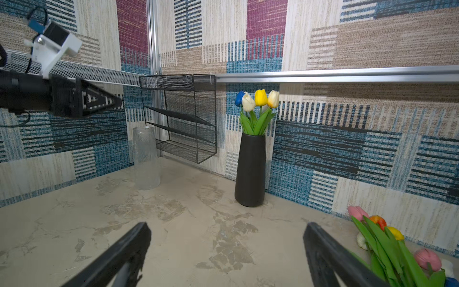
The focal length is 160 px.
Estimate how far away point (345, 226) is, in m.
0.44
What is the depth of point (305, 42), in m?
0.48
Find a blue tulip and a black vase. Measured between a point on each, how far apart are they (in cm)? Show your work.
Blue tulip: at (238, 98), depth ≈ 45.6 cm
Black vase: at (249, 191), depth ≈ 49.4 cm
Difference across the image ≈ 26.1 cm
Depth difference = 49.4 − 45.6 = 3.8 cm
Straight-line distance = √(difference across the image² + depth difference²) = √(26.1² + 3.8²) = 26.4 cm
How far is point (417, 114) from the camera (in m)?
0.39
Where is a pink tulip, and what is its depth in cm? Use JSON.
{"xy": [356, 211], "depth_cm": 40.0}
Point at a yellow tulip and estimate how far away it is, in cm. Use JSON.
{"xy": [397, 234], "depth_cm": 36.6}
